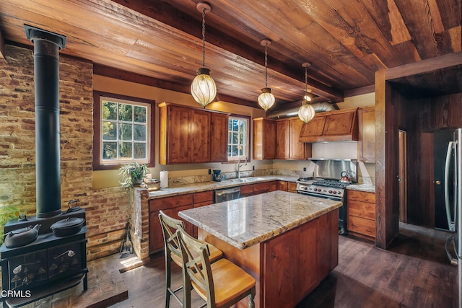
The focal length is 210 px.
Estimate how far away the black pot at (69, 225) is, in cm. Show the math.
Opposite edges: (52, 232), (84, 221)
Physical size ≈ 35.4 cm
Size in the image = sqrt((84 - 52)^2 + (232 - 221)^2) = 34 px
Distance = focal length * physical size / size in the image = 210 * 35.4 / 34 = 218.6 cm
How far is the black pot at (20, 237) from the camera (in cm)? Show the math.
Opposite edges: (3, 242), (38, 233)
Physical size ≈ 33.1 cm
Size in the image = sqrt((38 - 3)^2 + (242 - 233)^2) = 36 px
Distance = focal length * physical size / size in the image = 210 * 33.1 / 36 = 193.1 cm
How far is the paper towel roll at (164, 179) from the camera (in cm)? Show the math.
Opposite edges: (164, 170), (163, 188)
Physical size ≈ 30.4 cm
Size in the image = sqrt((164 - 163)^2 + (188 - 170)^2) = 18 px
Distance = focal length * physical size / size in the image = 210 * 30.4 / 18 = 354.7 cm
